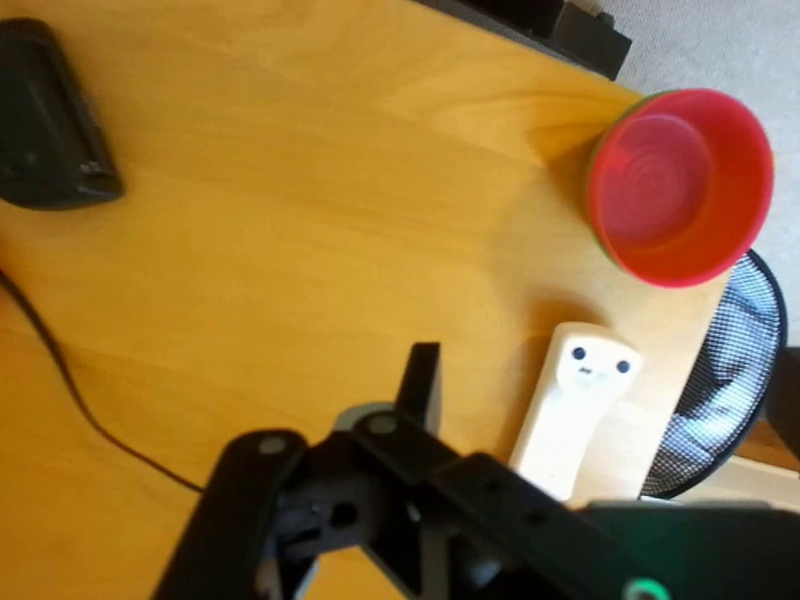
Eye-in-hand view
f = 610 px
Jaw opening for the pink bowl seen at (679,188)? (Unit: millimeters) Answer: Approximately 116 mm.
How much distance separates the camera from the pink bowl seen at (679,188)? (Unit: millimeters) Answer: It's 413 mm away.
